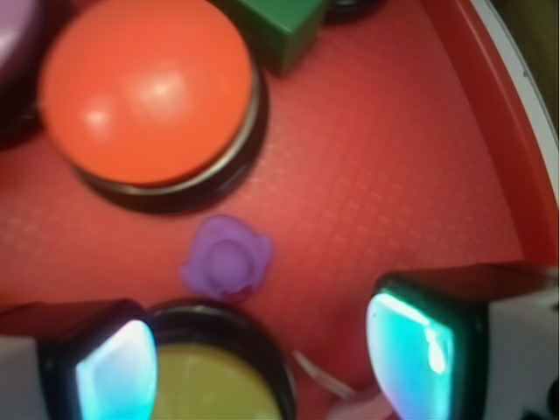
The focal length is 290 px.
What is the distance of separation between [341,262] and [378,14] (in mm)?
123

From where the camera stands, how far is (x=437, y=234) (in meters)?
0.133

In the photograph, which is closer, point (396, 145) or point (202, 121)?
point (202, 121)

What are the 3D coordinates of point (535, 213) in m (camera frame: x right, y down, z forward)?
(0.132, -0.001, 0.129)

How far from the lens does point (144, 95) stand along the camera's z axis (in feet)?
0.301

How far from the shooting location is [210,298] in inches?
4.68

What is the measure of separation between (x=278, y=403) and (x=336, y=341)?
42 millimetres

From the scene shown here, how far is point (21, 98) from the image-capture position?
0.106 m

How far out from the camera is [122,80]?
9.1 cm

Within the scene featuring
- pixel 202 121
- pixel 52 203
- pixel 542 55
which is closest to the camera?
pixel 202 121

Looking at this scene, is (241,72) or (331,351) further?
(331,351)

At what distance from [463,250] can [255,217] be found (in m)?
0.101

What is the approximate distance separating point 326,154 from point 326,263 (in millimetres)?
49

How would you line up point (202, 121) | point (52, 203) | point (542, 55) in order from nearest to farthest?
point (202, 121), point (52, 203), point (542, 55)

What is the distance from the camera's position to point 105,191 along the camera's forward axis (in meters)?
0.104

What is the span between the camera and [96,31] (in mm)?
93

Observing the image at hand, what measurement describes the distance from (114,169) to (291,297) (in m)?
0.085

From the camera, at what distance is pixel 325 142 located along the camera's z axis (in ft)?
0.428

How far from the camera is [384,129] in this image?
0.438ft

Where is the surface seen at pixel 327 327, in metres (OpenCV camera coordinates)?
(0.027, 0.050, 0.126)

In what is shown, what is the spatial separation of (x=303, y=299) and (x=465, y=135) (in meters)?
0.114

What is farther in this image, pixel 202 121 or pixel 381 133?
pixel 381 133

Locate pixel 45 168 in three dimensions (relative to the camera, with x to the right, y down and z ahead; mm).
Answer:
(-96, -20, 119)
